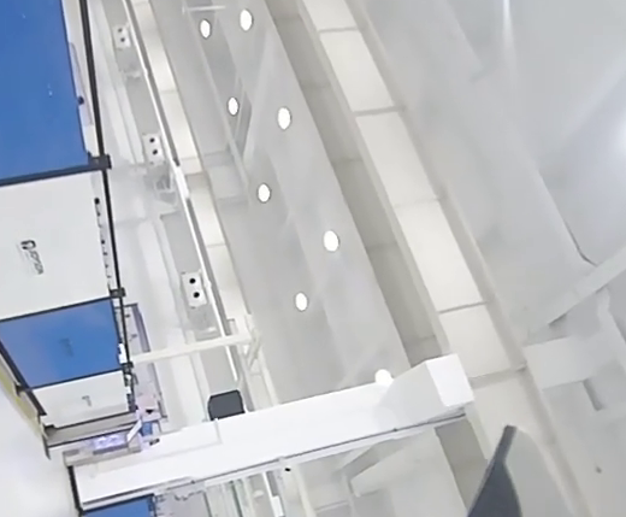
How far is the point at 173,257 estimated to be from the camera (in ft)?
23.305

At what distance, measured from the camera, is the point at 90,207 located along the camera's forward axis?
10.583 ft

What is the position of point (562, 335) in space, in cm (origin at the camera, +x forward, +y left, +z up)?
(514.9, -207.6, -66.3)

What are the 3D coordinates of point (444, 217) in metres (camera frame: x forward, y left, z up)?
(5.812, -1.198, 0.344)

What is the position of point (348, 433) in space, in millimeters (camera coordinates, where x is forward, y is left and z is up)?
(5480, -374, -1662)

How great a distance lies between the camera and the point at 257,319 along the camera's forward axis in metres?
7.341

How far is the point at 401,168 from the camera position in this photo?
5975mm

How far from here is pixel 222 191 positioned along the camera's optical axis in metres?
7.733

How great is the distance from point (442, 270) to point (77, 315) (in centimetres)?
324.6

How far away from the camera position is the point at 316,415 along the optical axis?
5.548 m

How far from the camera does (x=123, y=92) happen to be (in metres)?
7.416

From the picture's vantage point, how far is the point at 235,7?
25.606 feet

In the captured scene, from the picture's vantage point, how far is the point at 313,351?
7174 millimetres

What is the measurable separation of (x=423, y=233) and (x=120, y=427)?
3526mm
